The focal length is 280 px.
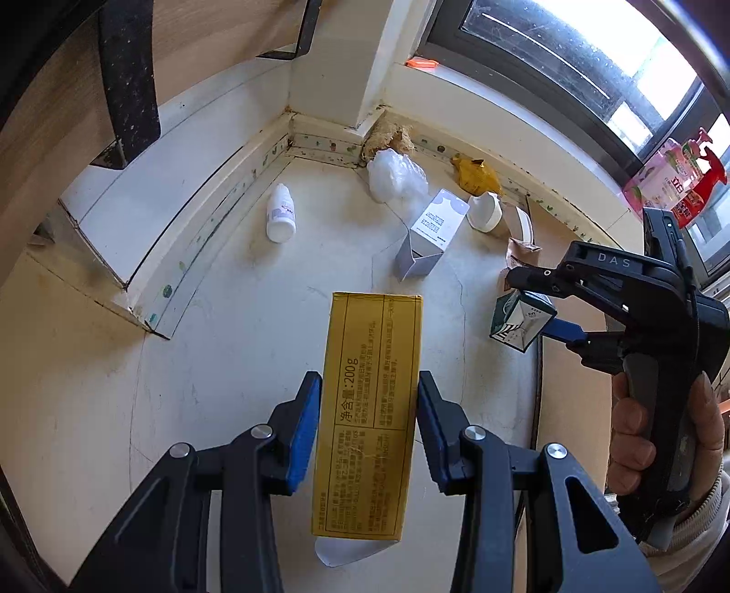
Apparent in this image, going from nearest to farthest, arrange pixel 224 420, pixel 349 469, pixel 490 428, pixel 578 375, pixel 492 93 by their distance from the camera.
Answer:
1. pixel 349 469
2. pixel 224 420
3. pixel 490 428
4. pixel 578 375
5. pixel 492 93

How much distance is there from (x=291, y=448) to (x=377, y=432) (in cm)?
4.2

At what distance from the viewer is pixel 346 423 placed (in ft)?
0.348

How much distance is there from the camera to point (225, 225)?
0.223m

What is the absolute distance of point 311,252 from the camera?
23.4 cm

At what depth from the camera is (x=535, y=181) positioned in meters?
0.336

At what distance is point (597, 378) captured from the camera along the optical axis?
0.248 meters

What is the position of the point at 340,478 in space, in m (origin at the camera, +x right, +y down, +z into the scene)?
(-0.010, 0.069, 0.100)

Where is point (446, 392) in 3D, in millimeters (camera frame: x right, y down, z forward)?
(65, 66, 209)

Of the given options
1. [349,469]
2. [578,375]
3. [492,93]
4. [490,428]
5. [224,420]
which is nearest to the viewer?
[349,469]

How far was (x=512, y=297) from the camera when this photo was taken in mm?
191

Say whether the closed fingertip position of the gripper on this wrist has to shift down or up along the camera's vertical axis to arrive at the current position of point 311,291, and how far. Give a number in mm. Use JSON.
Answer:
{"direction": "up", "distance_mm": 48}

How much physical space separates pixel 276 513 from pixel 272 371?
0.102 m

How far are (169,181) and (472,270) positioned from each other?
0.279m

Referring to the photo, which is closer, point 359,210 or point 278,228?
point 278,228

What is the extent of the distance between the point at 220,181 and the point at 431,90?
0.941 ft

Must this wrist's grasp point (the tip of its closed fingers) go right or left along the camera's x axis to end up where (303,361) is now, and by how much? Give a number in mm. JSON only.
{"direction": "left", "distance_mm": 43}

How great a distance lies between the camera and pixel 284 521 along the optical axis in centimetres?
14.3

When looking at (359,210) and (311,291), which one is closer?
(311,291)

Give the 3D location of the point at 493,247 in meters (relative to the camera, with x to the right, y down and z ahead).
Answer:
(0.148, -0.070, 0.293)

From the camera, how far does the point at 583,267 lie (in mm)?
124

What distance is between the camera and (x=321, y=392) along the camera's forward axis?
111 millimetres

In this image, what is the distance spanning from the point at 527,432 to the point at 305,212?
0.291 m

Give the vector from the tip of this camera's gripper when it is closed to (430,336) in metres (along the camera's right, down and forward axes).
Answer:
(0.054, -0.012, 0.096)

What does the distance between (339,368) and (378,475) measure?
0.048 metres

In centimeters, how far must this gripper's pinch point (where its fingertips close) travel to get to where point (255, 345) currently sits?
9.9

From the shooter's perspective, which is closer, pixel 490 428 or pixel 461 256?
pixel 490 428
